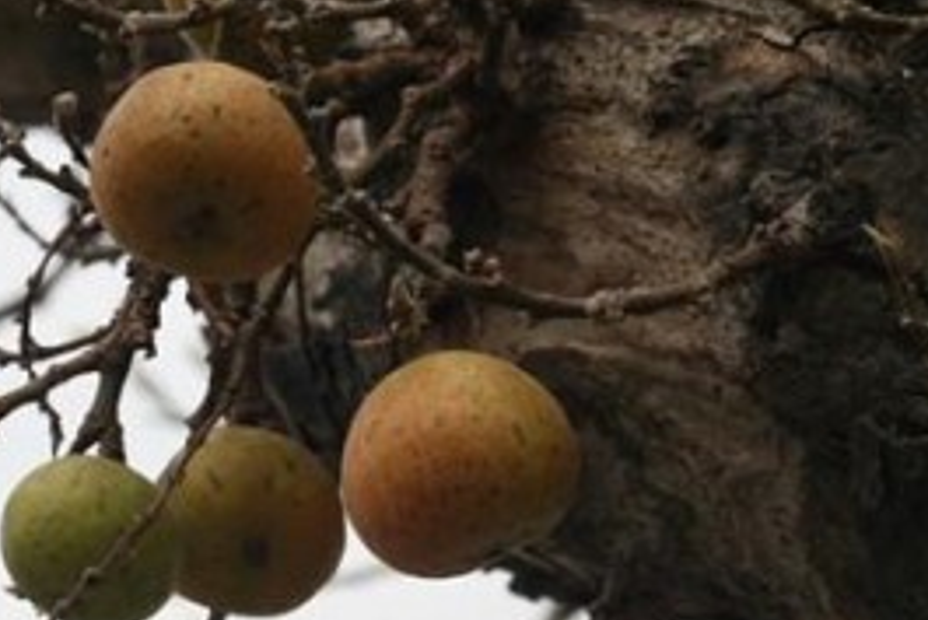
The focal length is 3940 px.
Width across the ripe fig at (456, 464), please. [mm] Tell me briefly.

The width across the ripe fig at (456, 464) works out to 37 mm.

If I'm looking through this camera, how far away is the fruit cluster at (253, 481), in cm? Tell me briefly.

The fruit cluster at (253, 481) lies at roughly 66.5 cm from the camera.

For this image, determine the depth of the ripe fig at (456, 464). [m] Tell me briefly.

From the viewpoint of this photo, the ripe fig at (456, 464) is 0.611 m away.

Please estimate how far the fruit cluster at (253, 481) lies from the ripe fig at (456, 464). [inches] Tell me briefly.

distance from the fruit cluster at (253, 481) to the ripe fig at (456, 464) is roughly 2.5 in

